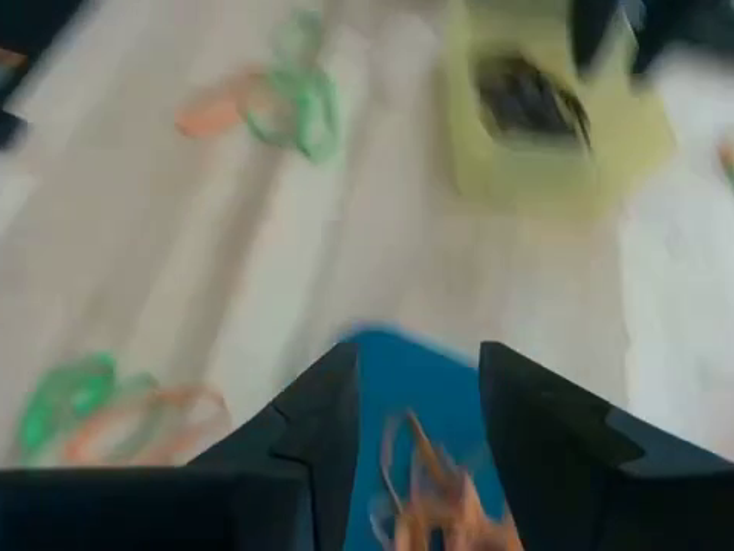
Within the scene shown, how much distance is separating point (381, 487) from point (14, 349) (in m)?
0.20

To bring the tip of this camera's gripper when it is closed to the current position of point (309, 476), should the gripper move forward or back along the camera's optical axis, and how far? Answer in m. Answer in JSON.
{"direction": "back", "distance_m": 0.041}

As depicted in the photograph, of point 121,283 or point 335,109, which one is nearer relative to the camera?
point 121,283

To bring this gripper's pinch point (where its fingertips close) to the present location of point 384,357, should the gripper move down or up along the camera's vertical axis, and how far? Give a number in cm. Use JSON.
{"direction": "down", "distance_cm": 2.6}

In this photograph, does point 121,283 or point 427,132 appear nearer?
point 121,283

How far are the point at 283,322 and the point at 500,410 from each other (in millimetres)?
201

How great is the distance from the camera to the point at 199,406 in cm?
25.1

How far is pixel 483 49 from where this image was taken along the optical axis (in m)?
0.40

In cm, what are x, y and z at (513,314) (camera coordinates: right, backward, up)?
(8.9, -30.0, -2.4)

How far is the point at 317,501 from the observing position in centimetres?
7.4

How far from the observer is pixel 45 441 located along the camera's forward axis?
23.4 cm

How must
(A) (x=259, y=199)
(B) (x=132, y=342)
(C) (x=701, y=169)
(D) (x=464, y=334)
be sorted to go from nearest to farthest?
(B) (x=132, y=342) < (D) (x=464, y=334) < (A) (x=259, y=199) < (C) (x=701, y=169)

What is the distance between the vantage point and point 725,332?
12.38 inches

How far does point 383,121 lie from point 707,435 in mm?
286

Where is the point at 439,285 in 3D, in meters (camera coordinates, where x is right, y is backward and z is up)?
(0.044, -0.303, -0.006)

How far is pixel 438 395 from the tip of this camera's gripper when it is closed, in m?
0.16

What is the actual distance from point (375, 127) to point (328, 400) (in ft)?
1.01

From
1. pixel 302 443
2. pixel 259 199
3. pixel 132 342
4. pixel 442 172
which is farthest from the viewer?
pixel 442 172

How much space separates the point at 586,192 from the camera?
321mm

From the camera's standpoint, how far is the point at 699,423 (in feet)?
0.93

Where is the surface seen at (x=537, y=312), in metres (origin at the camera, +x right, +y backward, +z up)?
(0.105, -0.303, -0.023)

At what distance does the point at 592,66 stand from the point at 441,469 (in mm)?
207

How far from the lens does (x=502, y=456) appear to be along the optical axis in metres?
0.09

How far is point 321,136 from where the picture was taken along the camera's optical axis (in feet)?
1.14

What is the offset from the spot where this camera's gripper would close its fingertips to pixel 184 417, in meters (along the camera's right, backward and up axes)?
(-0.103, -0.139, -0.052)

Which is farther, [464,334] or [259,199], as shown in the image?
[259,199]

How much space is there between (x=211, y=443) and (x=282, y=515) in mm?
208
